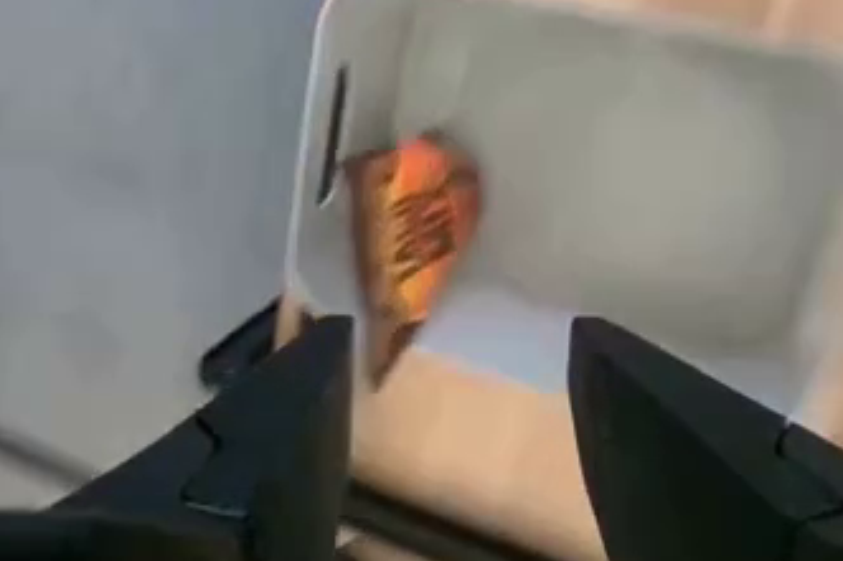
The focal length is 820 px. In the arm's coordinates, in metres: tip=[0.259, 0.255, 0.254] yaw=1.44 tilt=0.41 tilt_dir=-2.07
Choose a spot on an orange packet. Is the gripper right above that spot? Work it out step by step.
Orange packet: pixel (407, 234)
Spot straight below the gripper: (643, 138)
Gap right in the image ≈ -0.077 m
Gap up in the image ≈ -0.031 m
Image right, in the arm's axes = (cos(yaw), sin(yaw)) = (cos(1.44), sin(1.44)) = (0.130, 0.991)
Image up, in the arm's axes = (-sin(yaw), cos(yaw)) = (-0.991, 0.130)
Move = gap right × image right + gap up × image up = -0.077 × (0.130, 0.991) + (-0.031) × (-0.991, 0.130) = (0.021, -0.080) m
Target = tip + move = (0.259, 0.255) + (0.021, -0.080) = (0.280, 0.175) m
Length of the move = √(0.021² + (-0.080)²) = 0.083 m
Lined up (within 0.02 m)? 0.083 ≥ 0.02, so no
